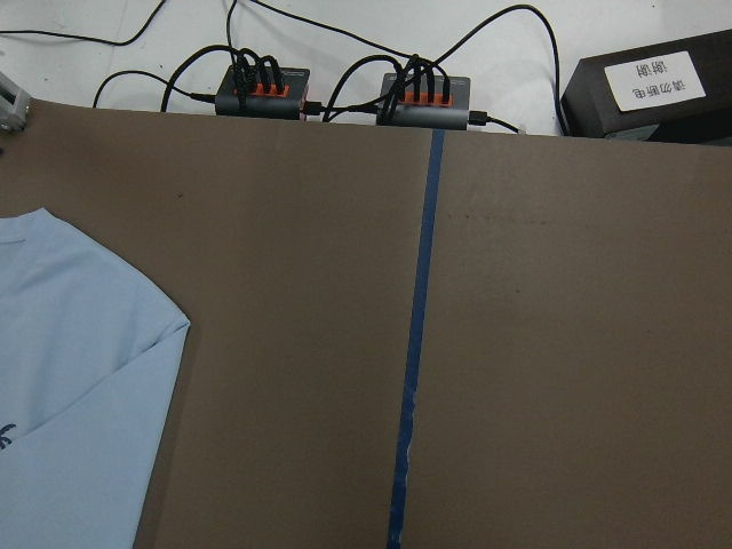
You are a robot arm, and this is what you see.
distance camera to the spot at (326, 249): 17.1 in
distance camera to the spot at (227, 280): 17.2 in
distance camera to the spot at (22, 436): 16.4 in
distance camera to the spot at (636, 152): 17.1 in
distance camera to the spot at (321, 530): 15.0 in
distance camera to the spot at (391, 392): 15.8 in
